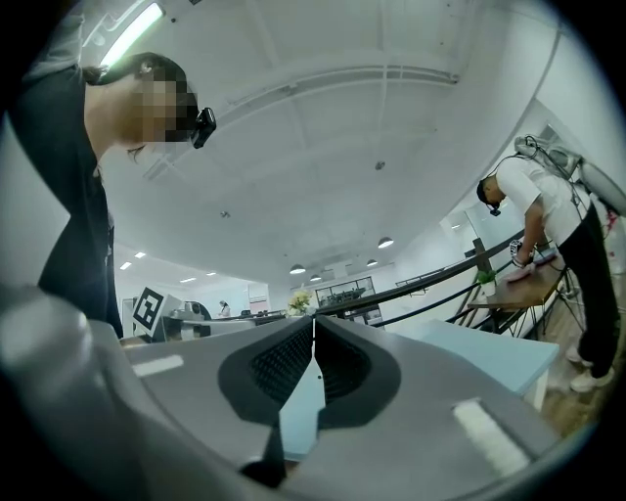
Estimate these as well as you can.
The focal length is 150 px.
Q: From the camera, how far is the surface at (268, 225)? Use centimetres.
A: 414.5 cm
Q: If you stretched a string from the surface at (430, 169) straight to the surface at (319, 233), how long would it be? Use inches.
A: 148.3 in
